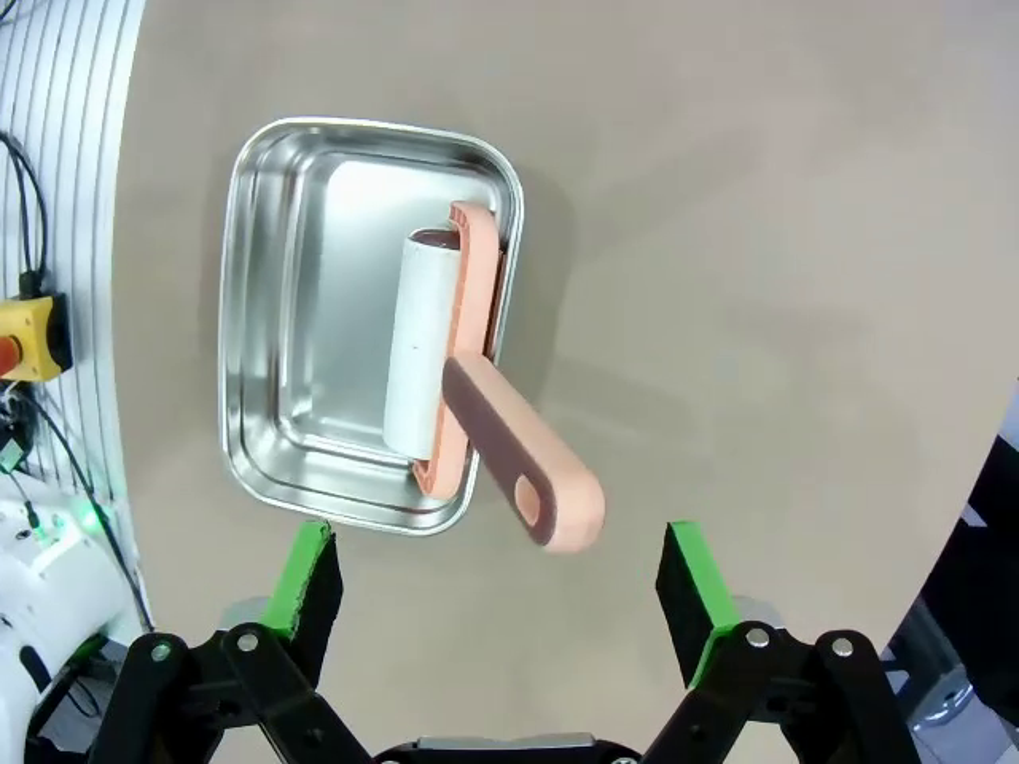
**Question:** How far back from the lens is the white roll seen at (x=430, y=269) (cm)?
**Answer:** 24 centimeters, roughly.

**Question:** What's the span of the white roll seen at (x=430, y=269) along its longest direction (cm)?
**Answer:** Maybe 10 centimeters.

